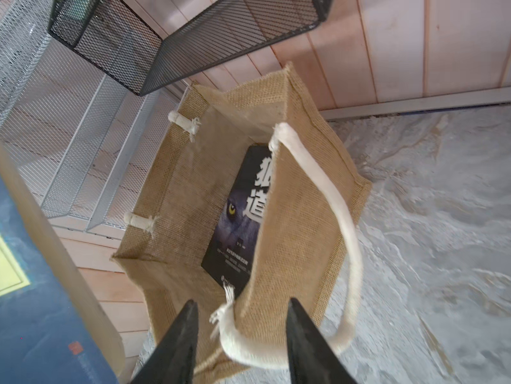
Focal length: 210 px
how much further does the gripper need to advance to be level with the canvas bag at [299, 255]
12.3 centimetres

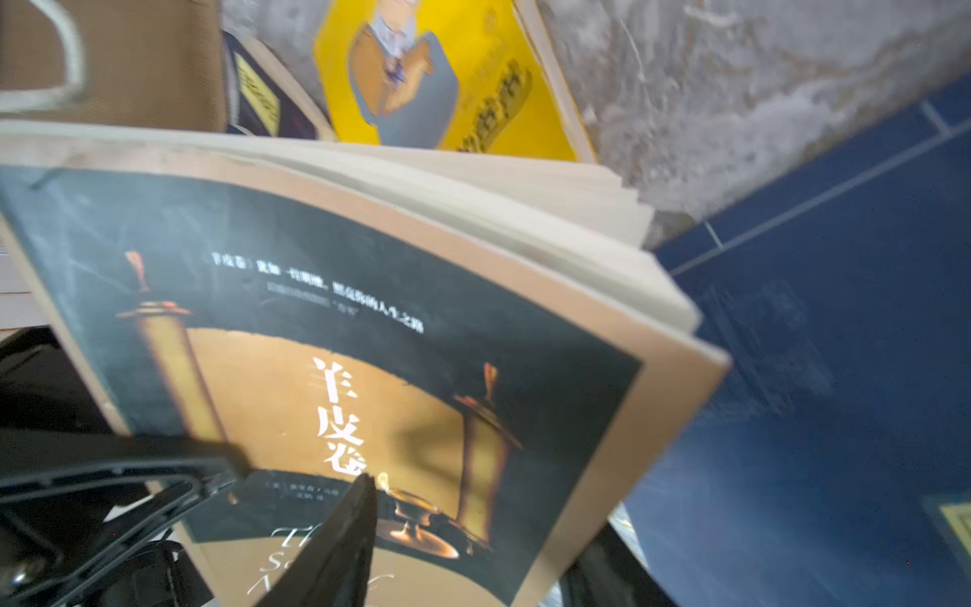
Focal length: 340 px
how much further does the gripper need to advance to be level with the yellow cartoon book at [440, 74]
14.2 centimetres

